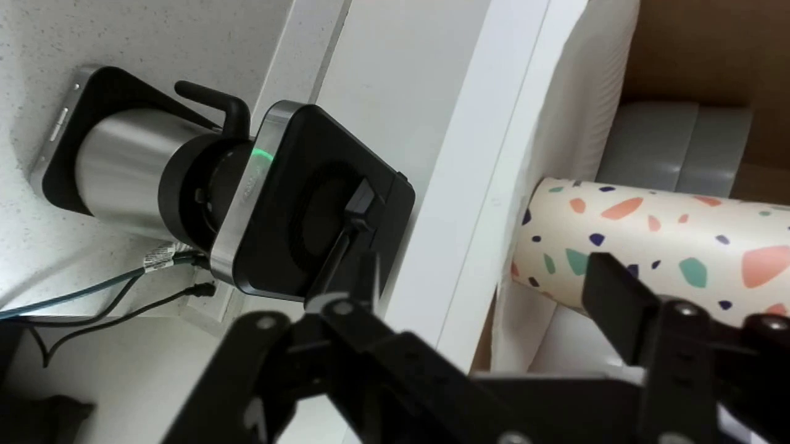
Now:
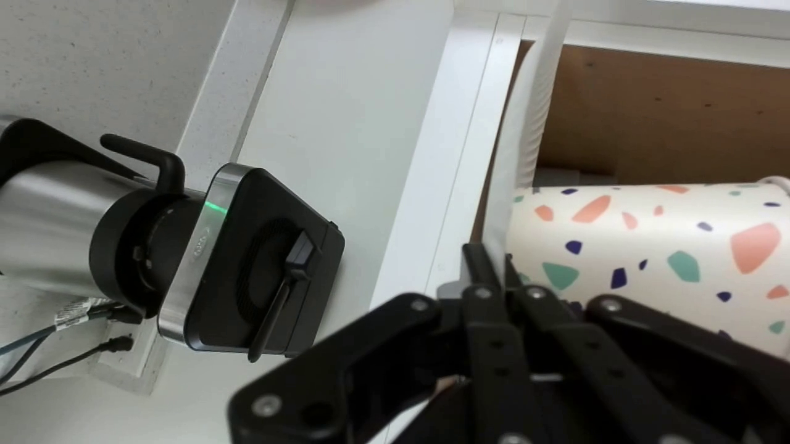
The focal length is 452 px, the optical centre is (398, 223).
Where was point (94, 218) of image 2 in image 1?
[163, 161]
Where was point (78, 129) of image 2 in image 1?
[160, 80]
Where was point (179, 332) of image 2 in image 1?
[228, 274]
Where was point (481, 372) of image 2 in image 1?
on the gripper
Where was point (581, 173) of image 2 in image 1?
[700, 106]
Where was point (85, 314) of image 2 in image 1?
[170, 259]
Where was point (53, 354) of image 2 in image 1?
[147, 295]
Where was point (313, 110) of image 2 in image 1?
[388, 57]
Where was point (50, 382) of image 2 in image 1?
[146, 320]
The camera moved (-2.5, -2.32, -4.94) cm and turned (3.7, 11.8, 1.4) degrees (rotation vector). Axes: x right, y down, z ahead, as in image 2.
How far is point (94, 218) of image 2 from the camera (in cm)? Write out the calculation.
Match in image 1: (163, 161)
Lens distortion: small
Without the rotation = (163, 161) rotated by (-3.7, -11.8, -1.4) degrees = (29, 192)
Parallax in x = 29 − 94 = -65 px
Pixels from centre = 29 − 398 = -369 px
Depth = (focal length × move right − pixels from centre × move ahead) / parallax = (452 × (-2.5) − (-369) × (-4.94)) / (-65) = (-1130 − 1822.86) / (-65) = -2952.86 / (-65) = 45.4 cm
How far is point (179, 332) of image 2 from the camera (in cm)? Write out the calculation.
Match in image 1: (228, 274)
Lens distortion: small
Without the rotation = (228, 274) rotated by (-3.7, -11.8, -1.4) degrees = (110, 317)
Parallax in x = 110 − 179 = -69 px
Pixels from centre = 110 − 398 = -288 px
Depth = (focal length × move right − pixels from centre × move ahead) / parallax = (452 × (-2.5) − (-288) × (-4.94)) / (-69) = (-1130 − 1422.72) / (-69) = -2552.72 / (-69) = 37.0 cm
